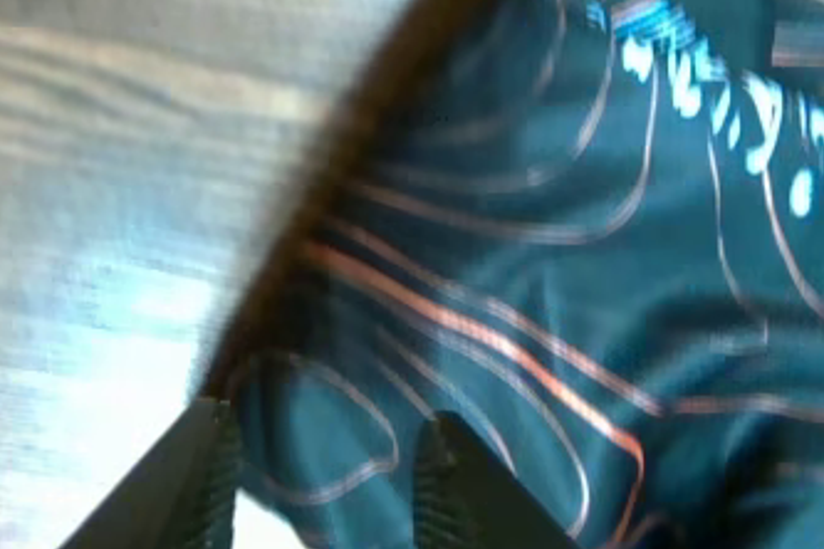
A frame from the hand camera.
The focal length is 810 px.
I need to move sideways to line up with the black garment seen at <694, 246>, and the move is seventy-three millimetres right.
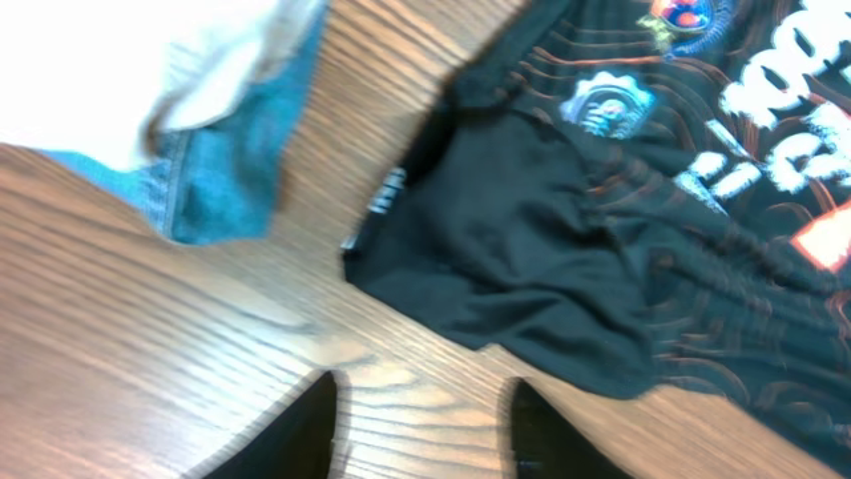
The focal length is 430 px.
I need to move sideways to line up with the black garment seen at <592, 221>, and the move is ninety millimetres right.
